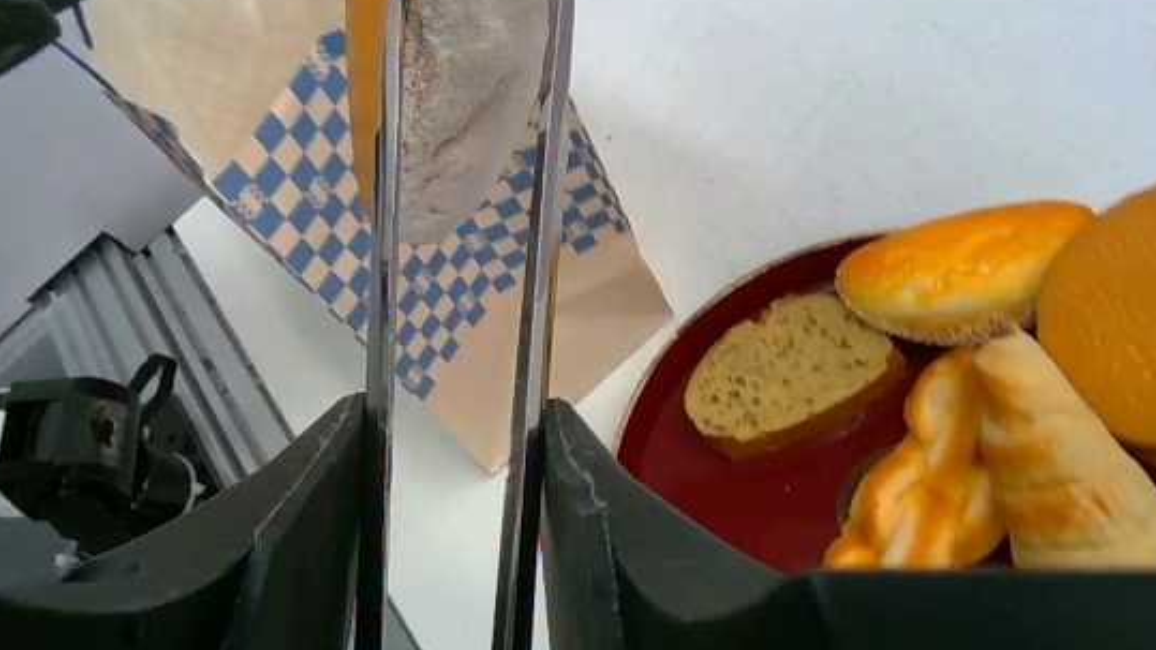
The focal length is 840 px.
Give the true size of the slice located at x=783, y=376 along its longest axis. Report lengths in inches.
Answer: I make the slice located at x=783, y=376 about 4.0 in.
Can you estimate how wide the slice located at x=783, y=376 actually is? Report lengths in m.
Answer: That'd be about 0.067 m.
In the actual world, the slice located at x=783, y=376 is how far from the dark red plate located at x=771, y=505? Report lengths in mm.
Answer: Approximately 68 mm.
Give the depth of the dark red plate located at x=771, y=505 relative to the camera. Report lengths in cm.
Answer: 44.1 cm from the camera.
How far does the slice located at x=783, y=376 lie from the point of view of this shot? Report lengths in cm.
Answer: Its depth is about 44.4 cm.
